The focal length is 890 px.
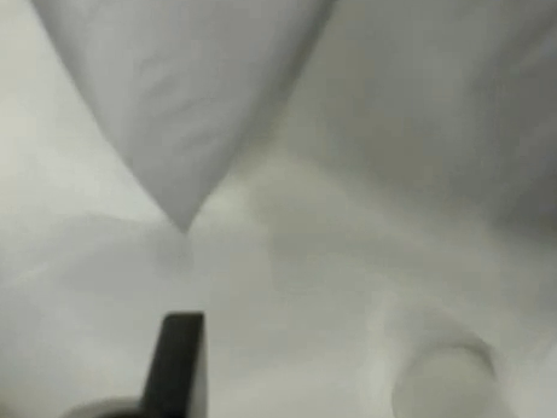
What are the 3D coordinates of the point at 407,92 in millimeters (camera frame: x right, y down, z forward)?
(20, -18, 135)

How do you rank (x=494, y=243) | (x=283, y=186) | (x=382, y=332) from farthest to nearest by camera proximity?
1. (x=382, y=332)
2. (x=283, y=186)
3. (x=494, y=243)

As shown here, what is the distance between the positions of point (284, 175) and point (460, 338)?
0.07m

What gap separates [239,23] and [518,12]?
0.04 m

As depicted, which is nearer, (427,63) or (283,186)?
(427,63)

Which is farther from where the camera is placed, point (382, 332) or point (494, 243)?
point (382, 332)

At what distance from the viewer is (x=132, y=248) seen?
185 millimetres

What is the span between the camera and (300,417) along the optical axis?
0.674ft

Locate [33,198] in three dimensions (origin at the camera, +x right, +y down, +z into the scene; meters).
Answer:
(-0.049, -0.002, 0.177)

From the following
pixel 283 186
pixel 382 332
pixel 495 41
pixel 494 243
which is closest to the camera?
pixel 495 41

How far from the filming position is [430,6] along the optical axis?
5.02 inches

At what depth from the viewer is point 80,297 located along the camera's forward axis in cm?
18.7

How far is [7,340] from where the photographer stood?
18.8cm

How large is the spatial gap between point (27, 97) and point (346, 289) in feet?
0.26

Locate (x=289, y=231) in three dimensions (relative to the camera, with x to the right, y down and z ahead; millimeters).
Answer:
(2, 5, 188)

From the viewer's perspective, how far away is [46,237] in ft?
0.59

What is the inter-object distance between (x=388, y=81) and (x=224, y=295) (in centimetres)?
7.4

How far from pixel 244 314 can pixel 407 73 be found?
3.12 inches

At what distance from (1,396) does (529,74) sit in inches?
5.14

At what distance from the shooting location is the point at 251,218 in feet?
0.61

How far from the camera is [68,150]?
0.571ft

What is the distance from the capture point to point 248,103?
11.9cm
